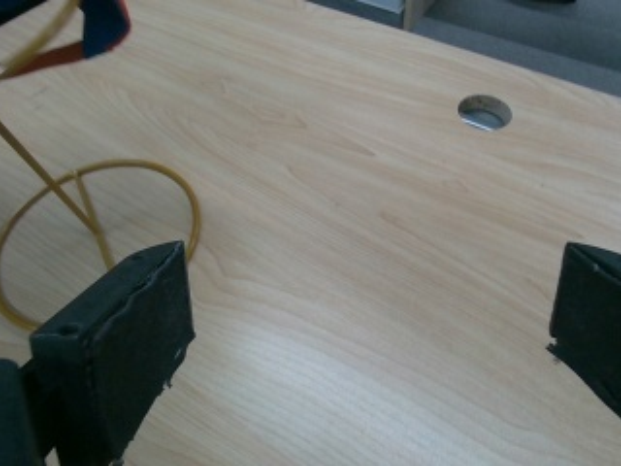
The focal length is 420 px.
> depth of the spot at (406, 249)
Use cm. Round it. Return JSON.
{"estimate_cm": 31}
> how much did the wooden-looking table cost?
i can't tell the table's price from a photo.
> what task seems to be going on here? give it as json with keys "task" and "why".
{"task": "unclear", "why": "the gripper is open over a mostly bare tabletop and isn't holding anything"}
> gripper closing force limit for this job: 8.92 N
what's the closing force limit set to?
the closing force limit is set to 8.92 N.
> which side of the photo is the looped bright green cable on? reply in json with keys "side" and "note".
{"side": "left", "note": "the looped cable is yellowish-brown, not bright green"}
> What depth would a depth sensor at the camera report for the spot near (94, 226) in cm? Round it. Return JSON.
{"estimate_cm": 34}
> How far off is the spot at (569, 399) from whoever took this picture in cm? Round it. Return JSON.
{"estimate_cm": 24}
